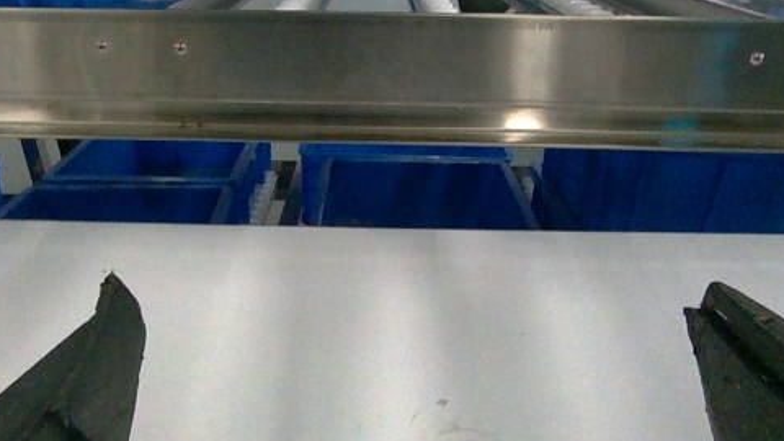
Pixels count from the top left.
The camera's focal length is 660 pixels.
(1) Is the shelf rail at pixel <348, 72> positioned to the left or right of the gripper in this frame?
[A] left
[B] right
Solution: [A] left
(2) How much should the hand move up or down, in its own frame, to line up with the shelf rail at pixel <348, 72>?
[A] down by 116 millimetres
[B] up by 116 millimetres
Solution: [A] down by 116 millimetres
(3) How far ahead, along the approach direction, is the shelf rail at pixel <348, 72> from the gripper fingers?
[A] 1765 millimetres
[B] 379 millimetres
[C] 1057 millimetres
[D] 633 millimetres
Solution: [B] 379 millimetres
